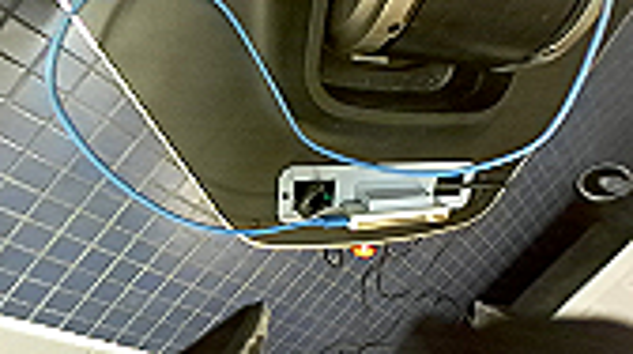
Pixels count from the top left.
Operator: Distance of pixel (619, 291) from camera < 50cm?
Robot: no
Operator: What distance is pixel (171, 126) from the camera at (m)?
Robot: 0.233m
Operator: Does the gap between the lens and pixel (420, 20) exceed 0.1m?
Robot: yes
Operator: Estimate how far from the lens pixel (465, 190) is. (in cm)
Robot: 35.8cm
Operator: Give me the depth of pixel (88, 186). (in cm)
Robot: 52.5cm
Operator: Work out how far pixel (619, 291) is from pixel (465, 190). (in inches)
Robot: 34.9in
